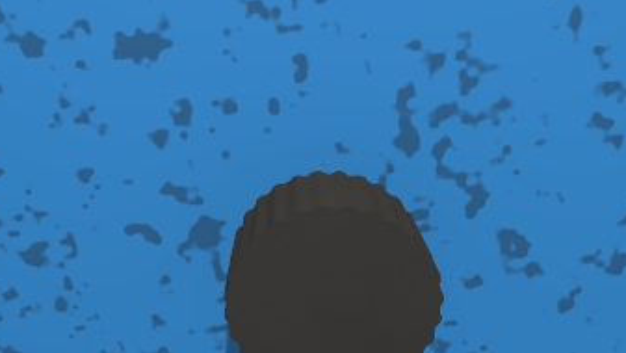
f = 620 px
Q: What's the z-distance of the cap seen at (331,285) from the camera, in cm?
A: 13.2 cm
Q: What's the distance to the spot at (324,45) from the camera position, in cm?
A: 13.9 cm
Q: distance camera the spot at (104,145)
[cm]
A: 14.4 cm
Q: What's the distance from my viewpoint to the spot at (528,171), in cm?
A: 15.0 cm
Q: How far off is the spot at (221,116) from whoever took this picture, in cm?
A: 14.3 cm
